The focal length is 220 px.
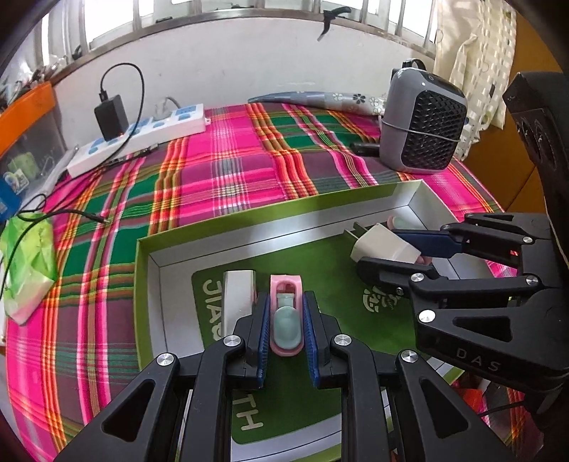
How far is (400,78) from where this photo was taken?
152 millimetres

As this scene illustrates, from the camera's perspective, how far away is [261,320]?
93 mm

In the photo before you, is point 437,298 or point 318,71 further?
point 318,71

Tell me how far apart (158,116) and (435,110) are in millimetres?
375

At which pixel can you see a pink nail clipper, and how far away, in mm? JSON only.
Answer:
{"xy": [286, 320], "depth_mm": 104}

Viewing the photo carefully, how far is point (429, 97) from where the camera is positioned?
14.9cm

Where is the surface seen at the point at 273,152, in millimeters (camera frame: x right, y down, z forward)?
(-11, -100, 231)

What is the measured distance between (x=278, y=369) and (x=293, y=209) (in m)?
0.102

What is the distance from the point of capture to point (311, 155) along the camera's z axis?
22.9cm

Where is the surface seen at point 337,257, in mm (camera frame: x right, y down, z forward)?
(39, 11, 157)

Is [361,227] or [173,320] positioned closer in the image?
[173,320]

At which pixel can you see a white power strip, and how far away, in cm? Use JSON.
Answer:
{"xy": [141, 138], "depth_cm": 24.2}

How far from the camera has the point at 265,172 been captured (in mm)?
212

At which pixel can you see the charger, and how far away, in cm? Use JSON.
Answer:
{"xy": [384, 247], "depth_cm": 13.6}

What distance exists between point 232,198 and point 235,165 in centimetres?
4.7

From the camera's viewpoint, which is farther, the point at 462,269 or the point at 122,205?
the point at 122,205

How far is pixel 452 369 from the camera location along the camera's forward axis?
0.103 m

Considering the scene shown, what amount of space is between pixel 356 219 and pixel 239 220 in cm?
9.9

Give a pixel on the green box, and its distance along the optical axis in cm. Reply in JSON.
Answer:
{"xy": [269, 220], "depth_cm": 14.7}

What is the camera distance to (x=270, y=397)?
0.329ft

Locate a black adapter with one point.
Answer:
(110, 118)

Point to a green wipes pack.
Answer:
[28, 262]

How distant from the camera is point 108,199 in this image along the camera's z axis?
0.191 meters
